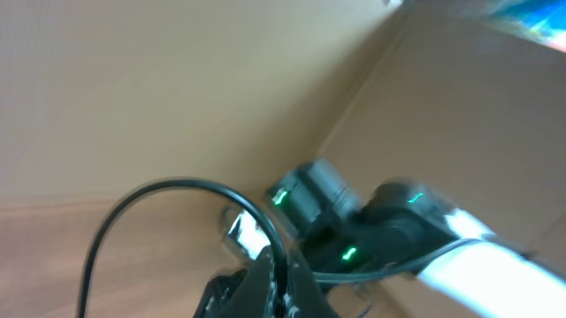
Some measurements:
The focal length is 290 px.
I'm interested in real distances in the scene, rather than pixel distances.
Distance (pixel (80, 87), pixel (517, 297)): 64.3 centimetres
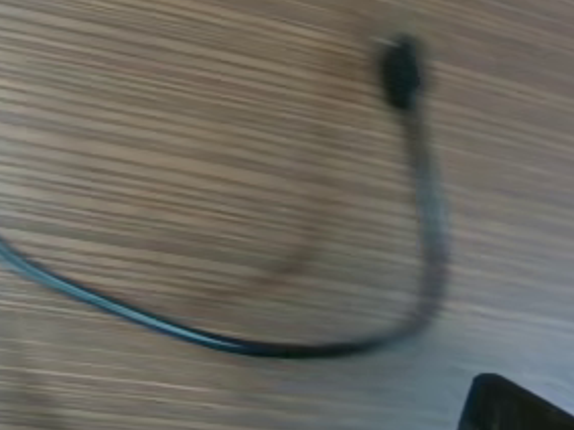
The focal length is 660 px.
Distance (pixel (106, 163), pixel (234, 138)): 3.7 centimetres
